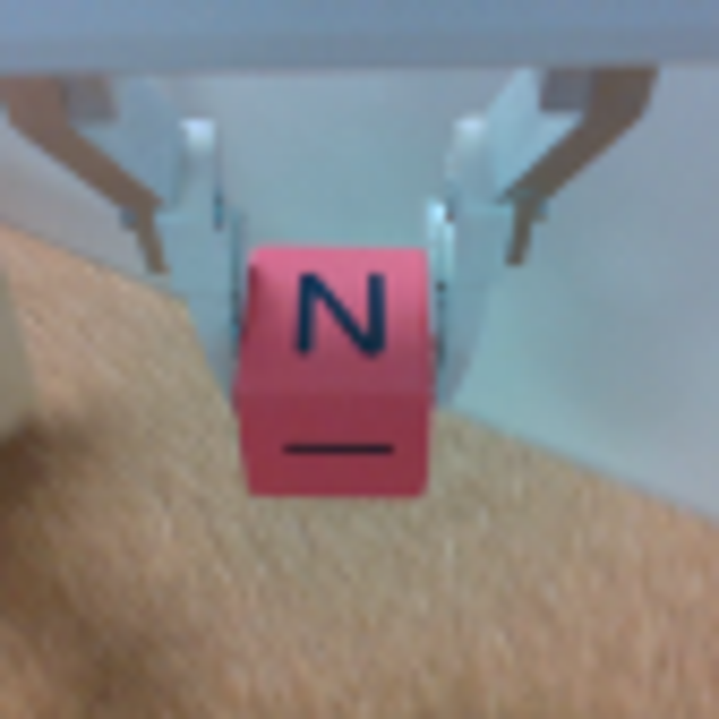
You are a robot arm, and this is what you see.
> Can you tell how far pixel (671,312) is from the camera? No need to be exact. Spell it out.
Thirty-three centimetres.
> Can you tell how far pixel (654,671) is from the camera? No need to be exact. Spell it out.
Thirty centimetres.
> Can you tell how far pixel (689,286) is from the camera? No need to be exact. Spell it out.
Thirty-two centimetres.
> Can you tell how far pixel (312,235) is from the camera? No need to be exact. Spell it out.
Forty centimetres.
> Can you tell how far pixel (4,483) is from the camera? No need to be exact. Spell it out.
Thirty-four centimetres.
